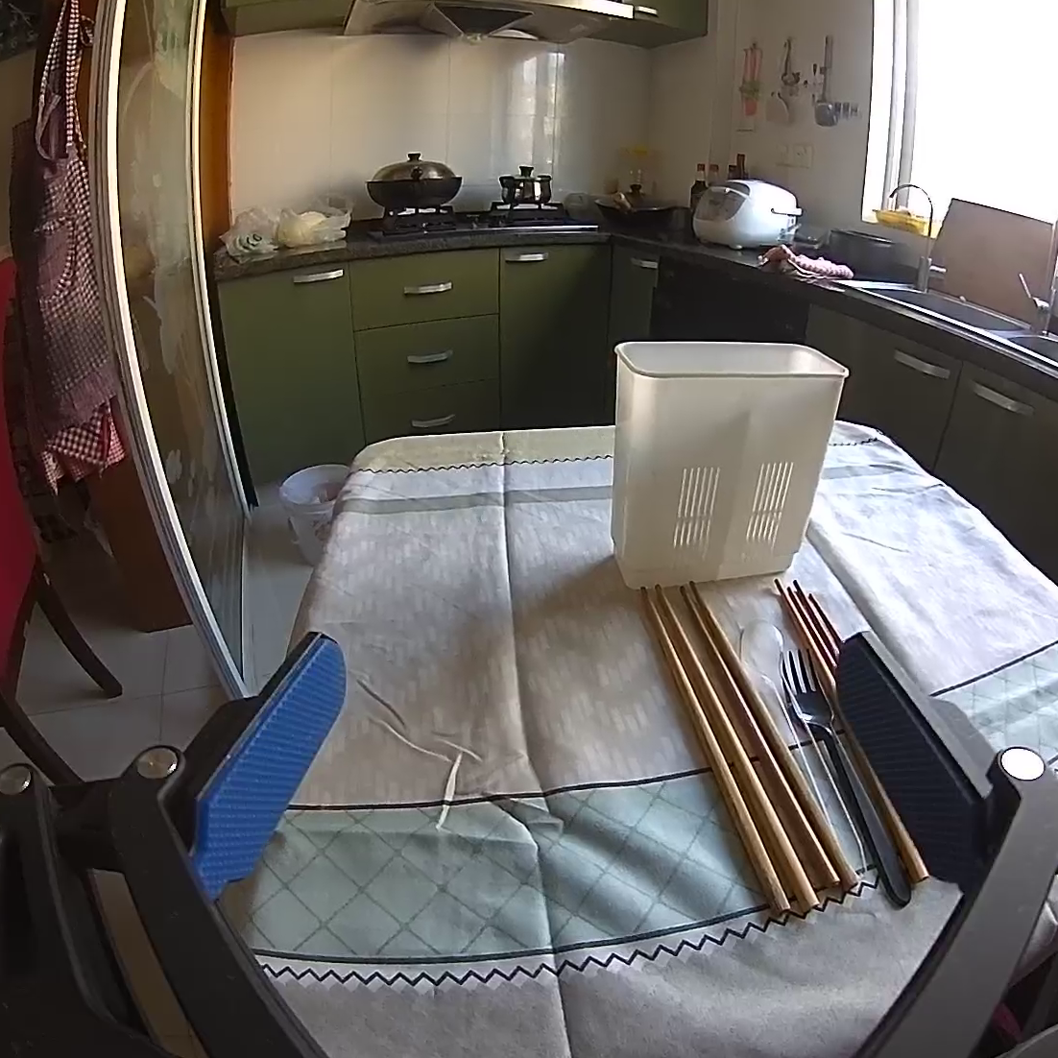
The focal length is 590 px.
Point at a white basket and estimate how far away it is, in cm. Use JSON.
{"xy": [724, 429], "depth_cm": 34.6}
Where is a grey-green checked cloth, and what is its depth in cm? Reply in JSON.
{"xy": [499, 884], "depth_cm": 21.3}
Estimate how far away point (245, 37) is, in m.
1.395
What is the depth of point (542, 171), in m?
2.169
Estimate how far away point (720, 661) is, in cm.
33.9
